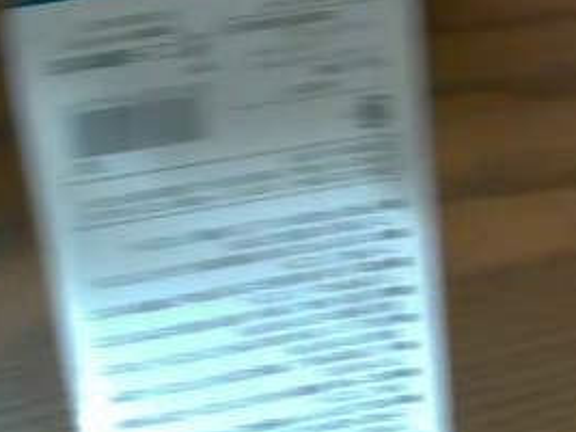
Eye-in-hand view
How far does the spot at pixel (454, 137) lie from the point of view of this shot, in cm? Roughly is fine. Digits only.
17
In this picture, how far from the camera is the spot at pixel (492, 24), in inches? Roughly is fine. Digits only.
7
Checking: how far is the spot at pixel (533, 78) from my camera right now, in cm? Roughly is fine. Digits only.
17
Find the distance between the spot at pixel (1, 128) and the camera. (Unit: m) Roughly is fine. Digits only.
0.14
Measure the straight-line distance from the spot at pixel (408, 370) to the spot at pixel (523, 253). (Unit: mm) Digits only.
45
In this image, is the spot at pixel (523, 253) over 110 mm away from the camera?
yes
